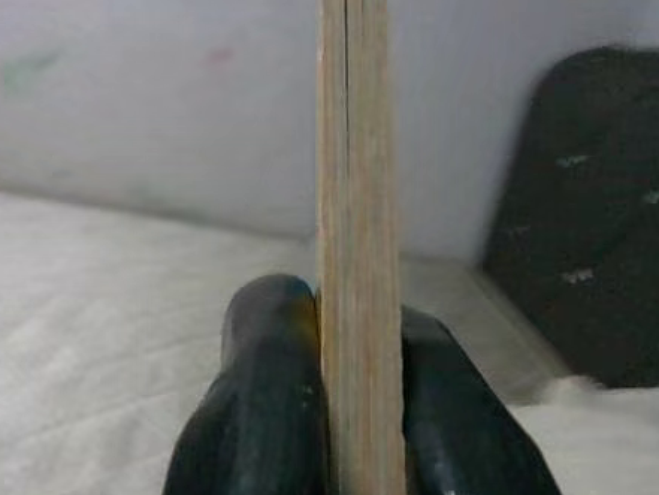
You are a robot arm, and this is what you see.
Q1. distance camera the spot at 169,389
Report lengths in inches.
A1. 30.8 in

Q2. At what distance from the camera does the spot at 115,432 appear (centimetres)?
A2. 68.0 cm

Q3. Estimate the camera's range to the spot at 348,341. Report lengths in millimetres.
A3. 70 mm

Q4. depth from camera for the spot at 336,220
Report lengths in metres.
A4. 0.077 m

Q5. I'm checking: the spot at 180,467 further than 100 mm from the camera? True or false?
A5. false

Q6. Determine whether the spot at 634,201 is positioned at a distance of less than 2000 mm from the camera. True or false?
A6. true

